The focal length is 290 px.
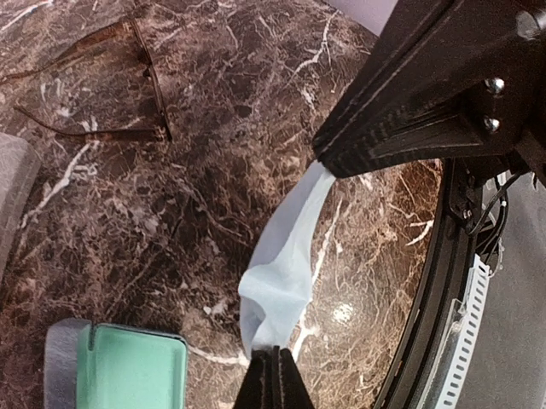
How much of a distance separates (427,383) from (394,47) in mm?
306

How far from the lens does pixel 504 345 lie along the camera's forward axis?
27.7 centimetres

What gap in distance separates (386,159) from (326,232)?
0.159m

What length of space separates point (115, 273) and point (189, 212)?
0.074m

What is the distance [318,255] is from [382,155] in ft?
0.518

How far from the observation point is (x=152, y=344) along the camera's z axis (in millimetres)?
177

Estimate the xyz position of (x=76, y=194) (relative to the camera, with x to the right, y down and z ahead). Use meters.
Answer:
(-0.149, -0.009, 0.198)

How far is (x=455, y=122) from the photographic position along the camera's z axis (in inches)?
3.74

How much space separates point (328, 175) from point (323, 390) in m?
0.192

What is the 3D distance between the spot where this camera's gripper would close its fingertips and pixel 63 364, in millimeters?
96

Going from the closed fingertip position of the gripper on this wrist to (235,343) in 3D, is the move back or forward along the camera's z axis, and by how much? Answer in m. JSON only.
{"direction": "forward", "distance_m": 0.108}

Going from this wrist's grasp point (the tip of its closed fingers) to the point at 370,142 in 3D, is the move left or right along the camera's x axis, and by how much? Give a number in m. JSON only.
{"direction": "right", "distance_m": 0.032}

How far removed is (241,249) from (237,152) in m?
0.083

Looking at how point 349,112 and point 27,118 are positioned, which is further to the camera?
point 27,118

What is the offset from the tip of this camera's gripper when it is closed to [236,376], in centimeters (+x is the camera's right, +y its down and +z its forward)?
(-2.4, 7.3, 10.0)

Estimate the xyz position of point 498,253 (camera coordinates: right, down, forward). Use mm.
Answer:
(331, 68, 321)

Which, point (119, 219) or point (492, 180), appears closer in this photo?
point (119, 219)

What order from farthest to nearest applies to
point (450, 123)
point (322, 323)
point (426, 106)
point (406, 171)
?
1. point (406, 171)
2. point (322, 323)
3. point (450, 123)
4. point (426, 106)

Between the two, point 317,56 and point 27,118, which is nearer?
point 27,118

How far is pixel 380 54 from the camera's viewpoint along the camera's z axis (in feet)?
0.261

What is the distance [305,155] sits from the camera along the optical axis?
10.65 inches

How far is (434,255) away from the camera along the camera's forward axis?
283 millimetres

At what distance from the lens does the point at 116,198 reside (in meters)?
0.207

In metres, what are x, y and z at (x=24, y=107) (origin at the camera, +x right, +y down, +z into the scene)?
(-0.228, -0.093, 0.200)

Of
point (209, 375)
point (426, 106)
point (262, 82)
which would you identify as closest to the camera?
point (426, 106)

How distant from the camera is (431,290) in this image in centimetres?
26.7

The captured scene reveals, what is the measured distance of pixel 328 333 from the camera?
0.731 ft
